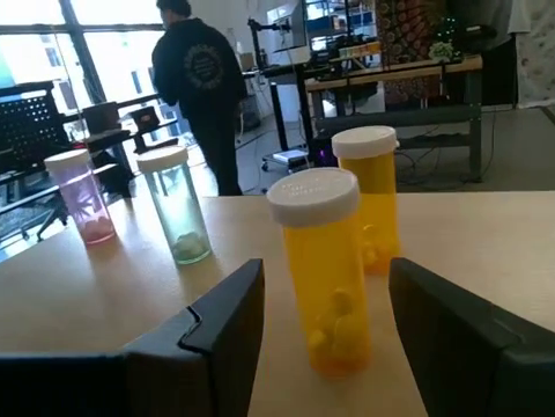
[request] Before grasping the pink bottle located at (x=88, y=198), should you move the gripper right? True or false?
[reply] false
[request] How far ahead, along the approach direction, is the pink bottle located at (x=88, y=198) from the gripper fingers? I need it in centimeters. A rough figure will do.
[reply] about 14 centimeters
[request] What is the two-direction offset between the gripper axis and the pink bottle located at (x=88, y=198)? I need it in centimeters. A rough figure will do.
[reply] left: 15 centimeters, down: 3 centimeters
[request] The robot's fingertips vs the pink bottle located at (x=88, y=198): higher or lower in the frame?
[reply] lower
